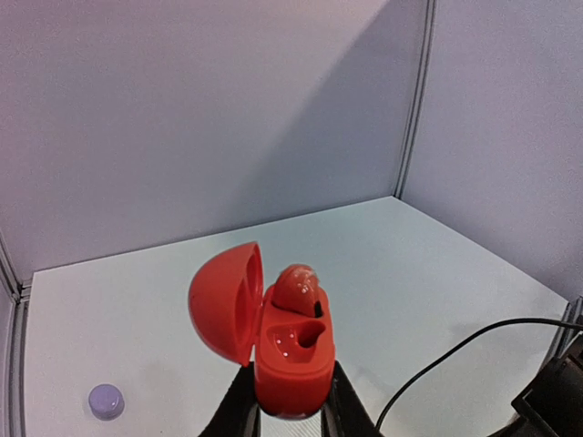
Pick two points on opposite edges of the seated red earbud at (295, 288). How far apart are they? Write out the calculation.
Real span ≈ 1.3 cm
Edges: (274, 285), (319, 292)
Span in the image = √((319 − 274)² + (292 − 285)²) = 46 px
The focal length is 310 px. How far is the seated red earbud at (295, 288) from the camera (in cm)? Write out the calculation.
Distance from the camera = focal length × real span / span in the image = 310 × 1.3 / 46 = 8.8 cm
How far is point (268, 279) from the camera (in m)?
0.598
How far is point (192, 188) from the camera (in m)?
0.656
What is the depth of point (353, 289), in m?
0.596
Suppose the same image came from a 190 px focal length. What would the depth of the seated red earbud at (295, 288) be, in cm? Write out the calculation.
Distance from the camera = focal length × real span / span in the image = 190 × 1.3 / 46 = 5.4 cm
